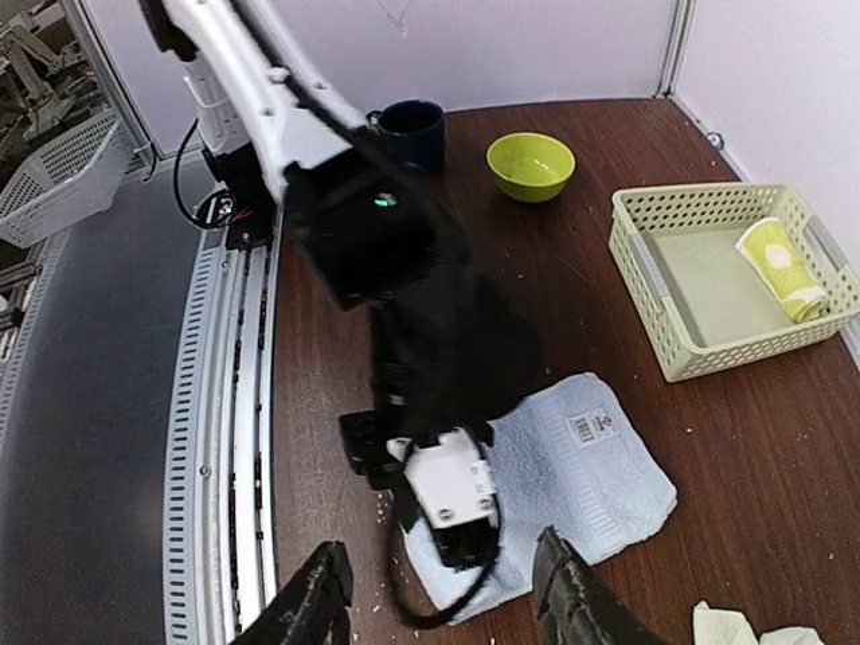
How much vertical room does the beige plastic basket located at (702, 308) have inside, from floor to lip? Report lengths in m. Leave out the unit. 0.08
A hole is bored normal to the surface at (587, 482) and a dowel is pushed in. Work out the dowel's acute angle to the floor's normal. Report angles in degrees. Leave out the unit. 6
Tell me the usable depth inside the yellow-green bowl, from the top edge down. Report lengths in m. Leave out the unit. 0.04
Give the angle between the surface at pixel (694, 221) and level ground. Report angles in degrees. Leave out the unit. 85
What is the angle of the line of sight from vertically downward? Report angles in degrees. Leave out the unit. 33
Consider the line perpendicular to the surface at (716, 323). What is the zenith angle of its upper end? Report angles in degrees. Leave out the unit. 1
